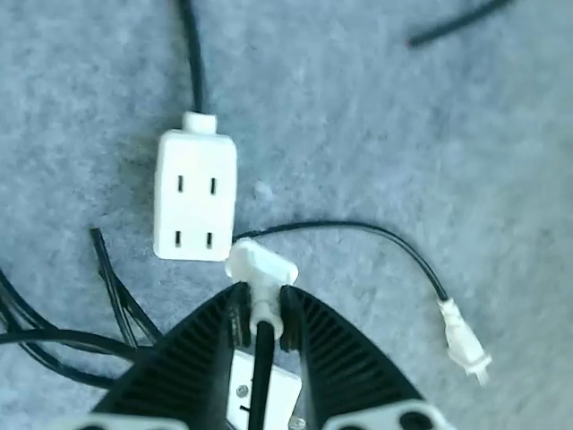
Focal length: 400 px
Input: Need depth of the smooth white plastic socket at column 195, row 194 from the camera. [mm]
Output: 153 millimeters
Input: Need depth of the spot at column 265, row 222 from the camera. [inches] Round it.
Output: 7 inches
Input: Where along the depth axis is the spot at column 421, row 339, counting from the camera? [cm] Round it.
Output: 23 centimeters
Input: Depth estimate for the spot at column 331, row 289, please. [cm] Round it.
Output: 21 centimeters
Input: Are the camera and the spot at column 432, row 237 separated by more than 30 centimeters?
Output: no
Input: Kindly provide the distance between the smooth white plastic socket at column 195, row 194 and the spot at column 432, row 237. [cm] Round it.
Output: 13 centimeters
